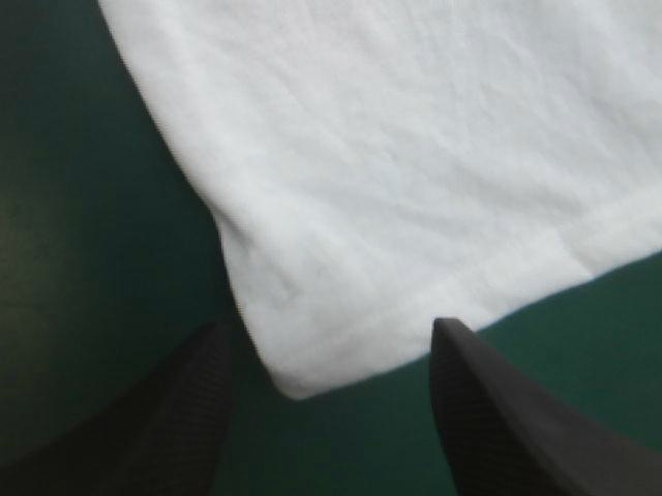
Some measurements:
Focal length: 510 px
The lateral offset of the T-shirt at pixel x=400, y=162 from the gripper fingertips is two centimetres right.
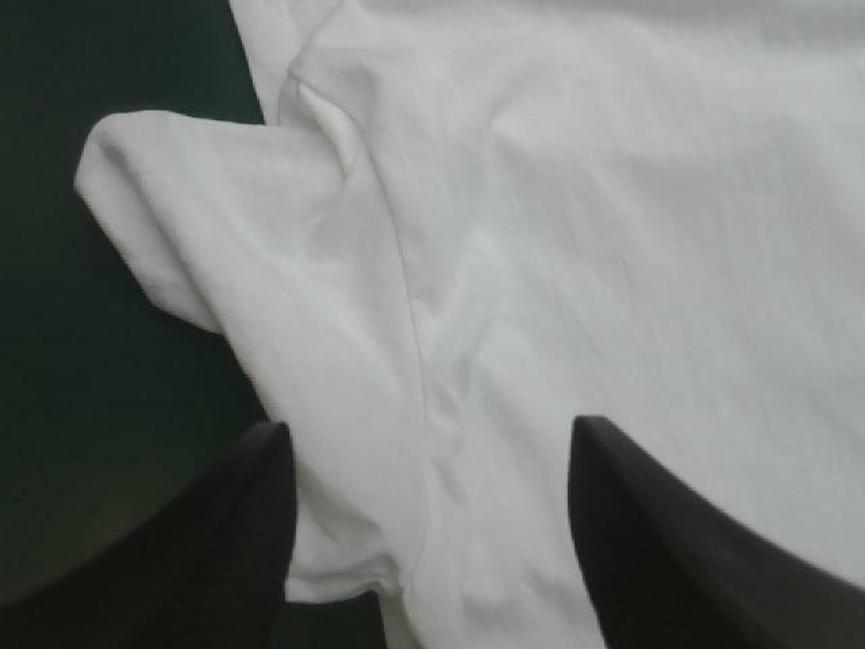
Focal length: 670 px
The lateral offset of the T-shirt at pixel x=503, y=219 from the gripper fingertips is three centimetres right.
